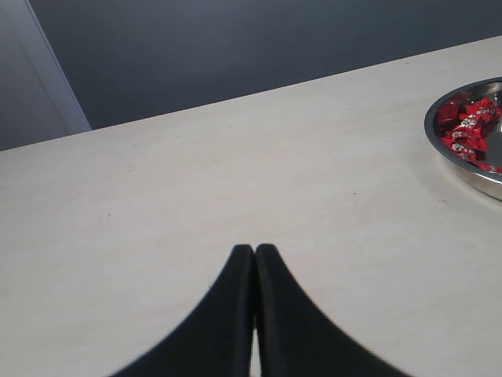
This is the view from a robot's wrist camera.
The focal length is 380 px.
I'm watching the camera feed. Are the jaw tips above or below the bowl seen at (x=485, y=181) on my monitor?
In the photo, the jaw tips are below the bowl seen at (x=485, y=181).

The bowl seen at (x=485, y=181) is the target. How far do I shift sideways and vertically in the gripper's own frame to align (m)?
The gripper should go 0.212 m to the right and 0.061 m down.

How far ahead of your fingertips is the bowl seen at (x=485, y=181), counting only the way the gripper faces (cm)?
The bowl seen at (x=485, y=181) is 22.8 cm ahead.

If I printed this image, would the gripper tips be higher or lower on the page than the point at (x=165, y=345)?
In the image, the gripper tips appear higher than the point at (x=165, y=345).

